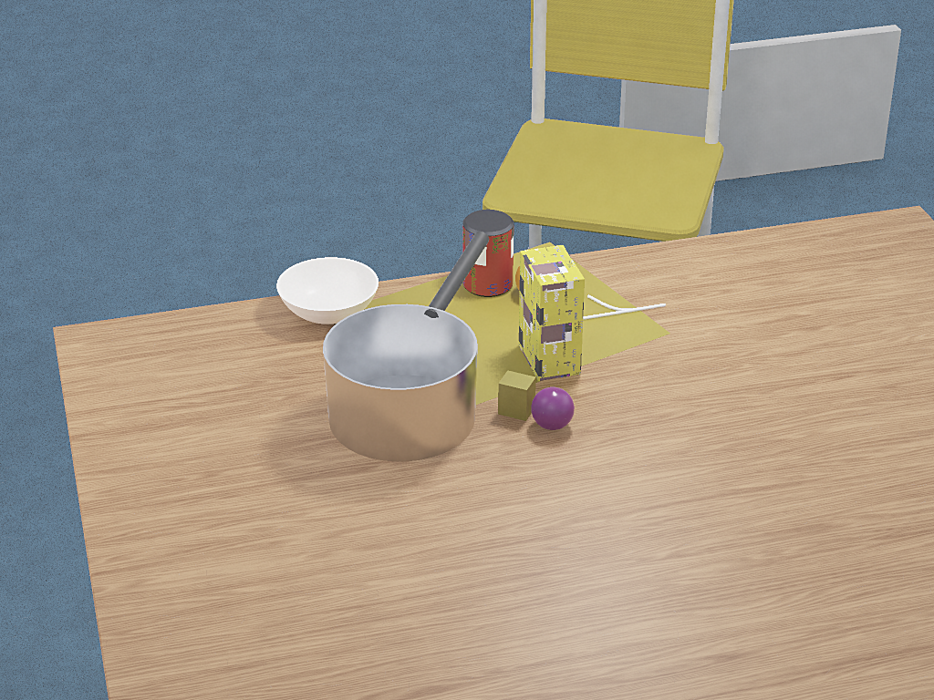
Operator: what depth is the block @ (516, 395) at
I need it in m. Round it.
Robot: 2.4 m
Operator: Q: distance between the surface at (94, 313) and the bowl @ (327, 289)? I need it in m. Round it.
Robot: 1.6 m
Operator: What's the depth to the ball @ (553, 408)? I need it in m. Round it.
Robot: 2.4 m
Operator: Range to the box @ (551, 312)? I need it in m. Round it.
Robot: 2.4 m
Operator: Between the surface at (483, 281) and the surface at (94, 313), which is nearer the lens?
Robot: the surface at (483, 281)
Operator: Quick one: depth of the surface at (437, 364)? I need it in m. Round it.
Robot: 2.5 m
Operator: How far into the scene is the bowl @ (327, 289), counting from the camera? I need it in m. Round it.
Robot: 2.7 m
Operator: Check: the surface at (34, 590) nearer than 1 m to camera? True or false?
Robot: false
